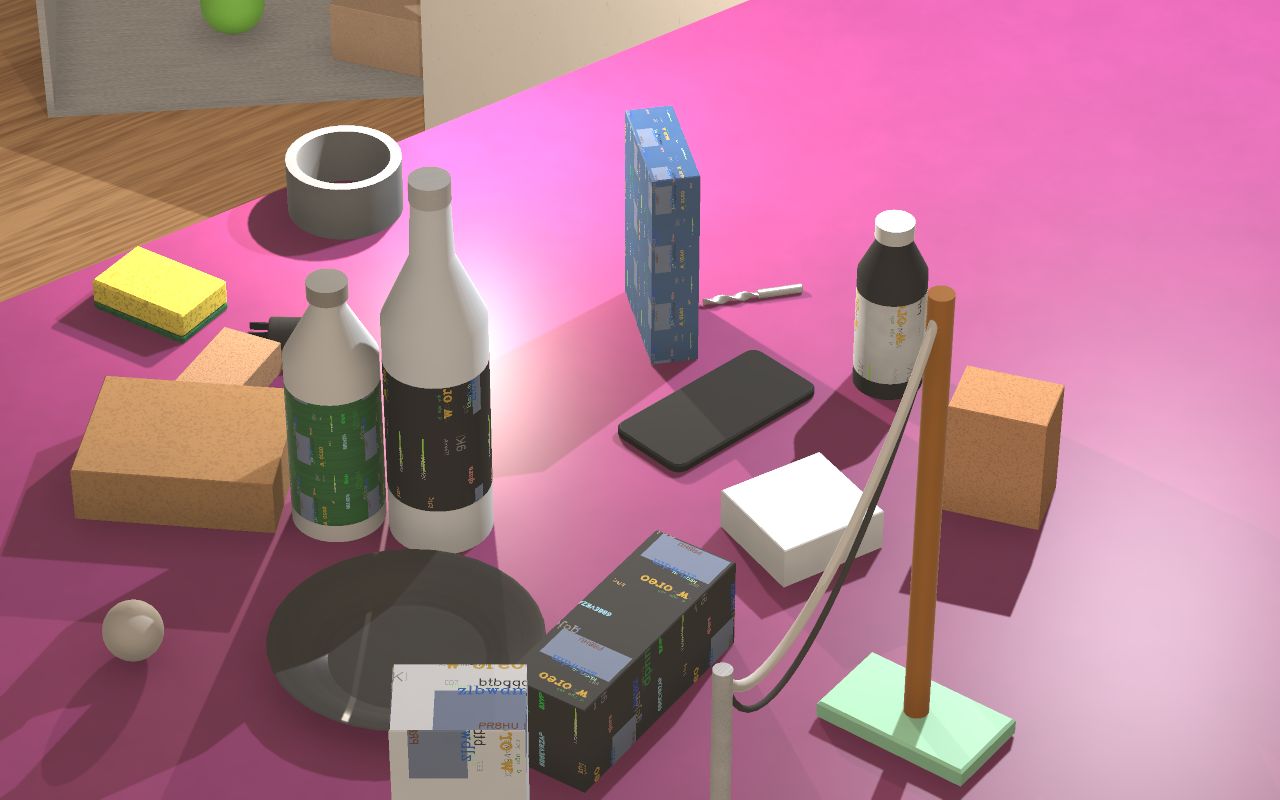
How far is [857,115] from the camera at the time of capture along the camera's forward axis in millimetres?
3282

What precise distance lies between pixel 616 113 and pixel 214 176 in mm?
1142

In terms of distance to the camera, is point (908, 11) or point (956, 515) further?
point (908, 11)

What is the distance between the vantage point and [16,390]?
297.2cm

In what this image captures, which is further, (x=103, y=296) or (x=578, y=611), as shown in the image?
(x=103, y=296)

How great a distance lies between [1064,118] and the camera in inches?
129.09

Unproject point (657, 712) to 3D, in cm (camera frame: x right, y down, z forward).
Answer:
(1.2, 21.4, 267.0)

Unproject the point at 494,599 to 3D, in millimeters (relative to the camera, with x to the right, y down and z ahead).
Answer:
(-103, 141, 2756)

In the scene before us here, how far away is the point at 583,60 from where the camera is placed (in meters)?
4.027

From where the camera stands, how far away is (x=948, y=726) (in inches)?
104.28

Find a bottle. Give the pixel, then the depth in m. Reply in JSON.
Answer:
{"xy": [334, 416], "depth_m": 2.759}

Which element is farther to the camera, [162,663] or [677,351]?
[677,351]

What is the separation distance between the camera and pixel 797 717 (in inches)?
105.43

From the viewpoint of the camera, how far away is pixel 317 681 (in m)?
2.692

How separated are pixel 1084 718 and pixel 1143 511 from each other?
0.236 metres

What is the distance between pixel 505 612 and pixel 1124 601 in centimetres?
44.0

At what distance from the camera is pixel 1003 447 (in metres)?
2.807

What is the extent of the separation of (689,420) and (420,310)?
0.309 m
